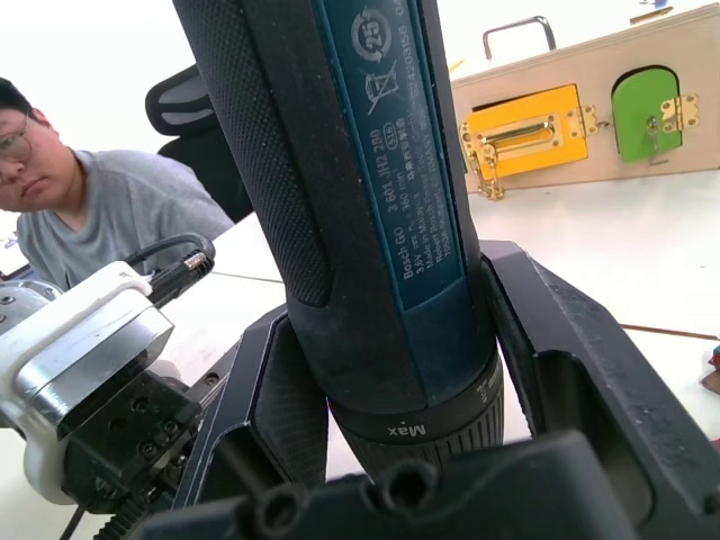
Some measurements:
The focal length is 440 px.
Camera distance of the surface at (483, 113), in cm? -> 36.9cm or so.
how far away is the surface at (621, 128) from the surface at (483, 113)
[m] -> Looks like 0.105m.
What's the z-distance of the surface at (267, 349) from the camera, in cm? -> Estimated at 7.4cm.
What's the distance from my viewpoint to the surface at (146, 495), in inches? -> About 5.7in from the camera.
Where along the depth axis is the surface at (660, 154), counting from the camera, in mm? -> That's 331mm.
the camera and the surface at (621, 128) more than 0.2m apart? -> yes
